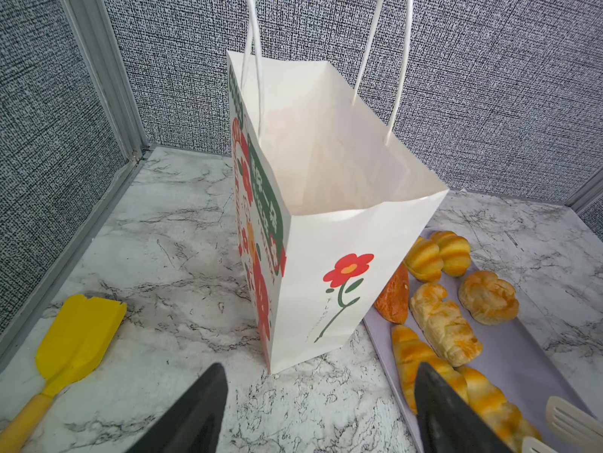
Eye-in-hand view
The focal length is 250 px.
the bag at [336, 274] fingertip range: 9.8 cm
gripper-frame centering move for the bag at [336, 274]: right 1.6 cm, then down 2.3 cm
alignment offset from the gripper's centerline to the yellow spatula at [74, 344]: left 27.4 cm, then down 14.6 cm
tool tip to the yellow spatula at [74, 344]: 34.2 cm
